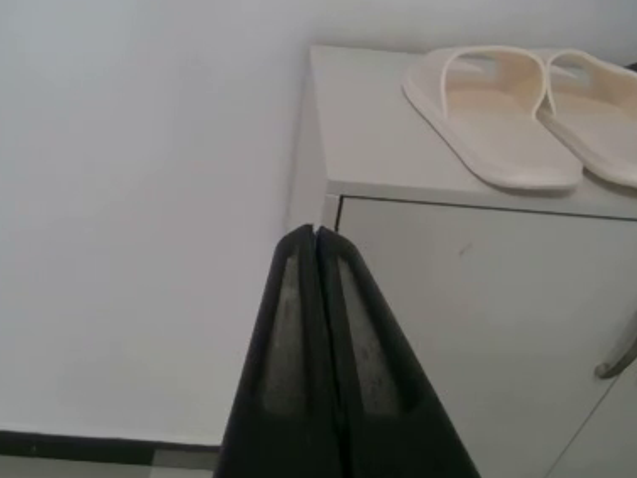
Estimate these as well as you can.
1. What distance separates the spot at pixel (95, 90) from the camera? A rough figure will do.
around 54 cm
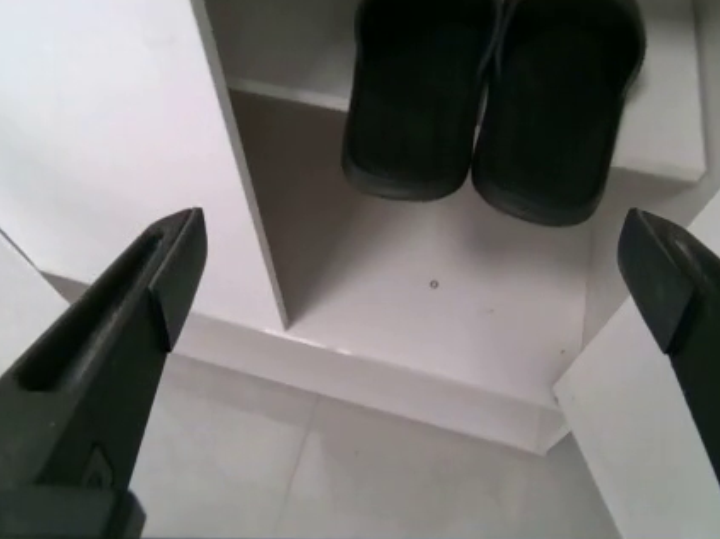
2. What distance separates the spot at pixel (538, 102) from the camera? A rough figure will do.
around 29 cm
